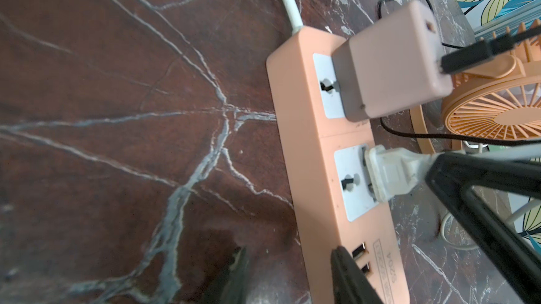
Robot, is the pink USB adapter located at (x=392, y=63) under 6.3 cm from your finger tips? (Y/N)
N

Looking through the wrist camera, do I go up or down to face the salmon-orange power strip located at (x=317, y=157) head-on? Reply in plain English.
For the fingers to point right at the salmon-orange power strip located at (x=317, y=157), the wrist-cam view says move up.

Determine whether the salmon-orange power strip located at (x=317, y=157) is positioned to the right of the gripper in the frame. (Y/N)
Y

Project the fingertip-to-salmon-orange power strip located at (x=317, y=157) vector onto the approach axis: how long is it, in centimeters? Reply in plain English.
Looking down the gripper's axis, the fingertips are behind the salmon-orange power strip located at (x=317, y=157) by 2.7 cm.

